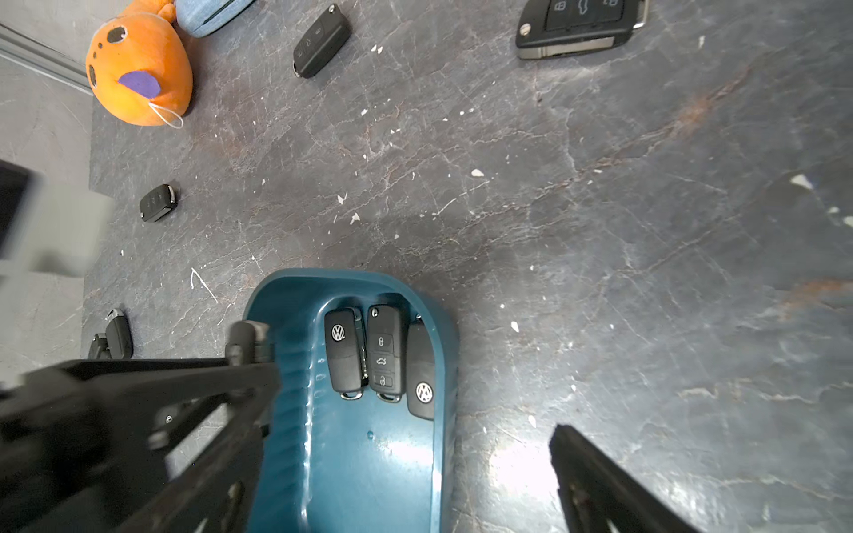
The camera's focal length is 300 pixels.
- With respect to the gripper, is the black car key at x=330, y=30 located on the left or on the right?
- Left, I think.
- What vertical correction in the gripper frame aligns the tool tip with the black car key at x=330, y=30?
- It's 0.146 m up.
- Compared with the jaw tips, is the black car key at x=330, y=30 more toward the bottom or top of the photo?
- The black car key at x=330, y=30 is closer to the top edge than the jaw tips.
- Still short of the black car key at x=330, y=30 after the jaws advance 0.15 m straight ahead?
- yes
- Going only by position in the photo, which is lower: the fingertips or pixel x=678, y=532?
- Pixel x=678, y=532 is lower in the photo.
